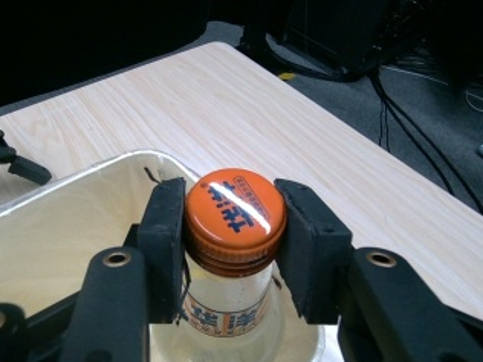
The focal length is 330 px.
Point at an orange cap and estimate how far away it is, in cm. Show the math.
Location: (236, 217)
Edge pixels: (235, 168), (235, 275)
Span in pixels = 275 - 168 = 107 px
Actual span ~ 3.0 cm
Distance from the camera = focal length * actual span / span in pixels = 330 * 3.0 / 107 = 9.3 cm
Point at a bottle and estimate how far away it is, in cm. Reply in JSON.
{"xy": [225, 301], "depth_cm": 9.3}
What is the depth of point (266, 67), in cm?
163.8
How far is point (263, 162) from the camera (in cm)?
41.3
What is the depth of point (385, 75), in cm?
167.7
